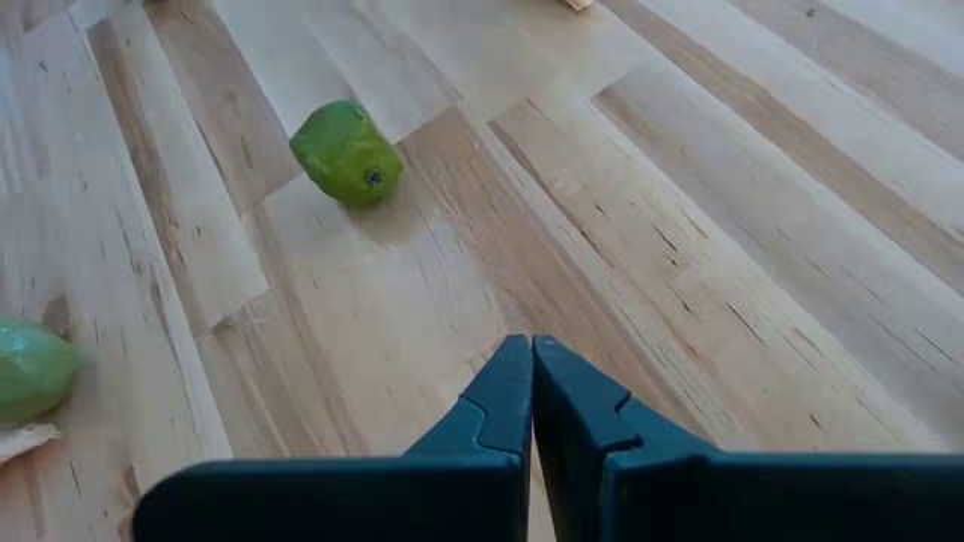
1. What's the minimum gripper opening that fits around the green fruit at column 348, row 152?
4.9 centimetres.
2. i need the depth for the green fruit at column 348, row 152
20.7 centimetres.
